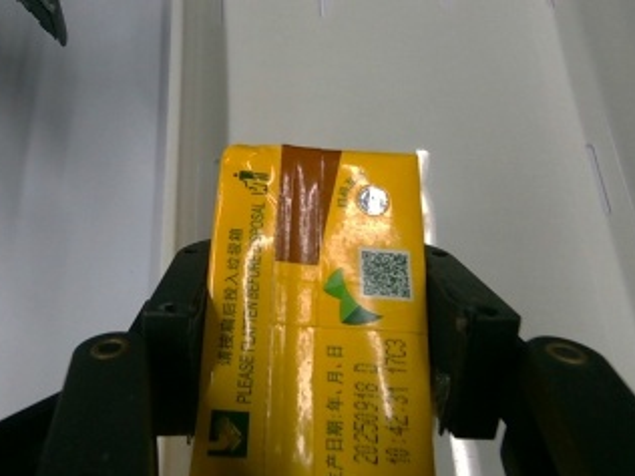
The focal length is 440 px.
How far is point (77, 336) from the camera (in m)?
0.190
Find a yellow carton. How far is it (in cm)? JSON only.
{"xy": [316, 412], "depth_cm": 7.0}
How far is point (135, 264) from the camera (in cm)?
19.9
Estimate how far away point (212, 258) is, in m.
0.079
